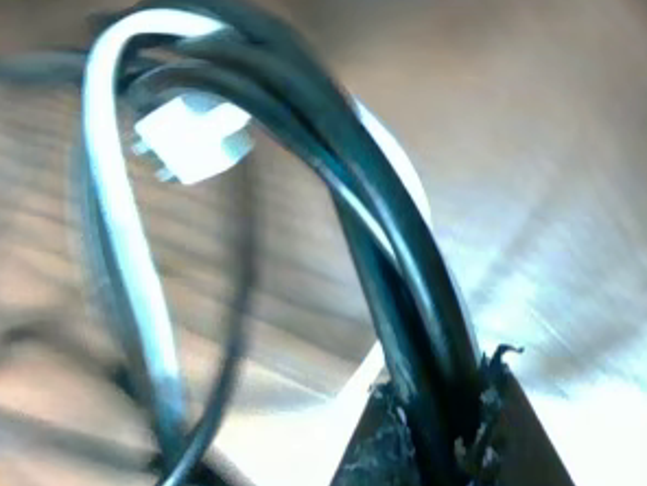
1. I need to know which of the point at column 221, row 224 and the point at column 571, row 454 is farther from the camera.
the point at column 221, row 224
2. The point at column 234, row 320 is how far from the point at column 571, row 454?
9.9 centimeters
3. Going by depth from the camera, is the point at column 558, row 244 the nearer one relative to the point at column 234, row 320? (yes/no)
yes
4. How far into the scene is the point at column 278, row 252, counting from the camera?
20.0 centimeters
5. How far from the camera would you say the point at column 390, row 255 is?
9.6 centimeters
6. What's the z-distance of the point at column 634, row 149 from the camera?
14.6 centimeters
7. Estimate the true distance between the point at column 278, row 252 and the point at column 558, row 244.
7.8 centimeters
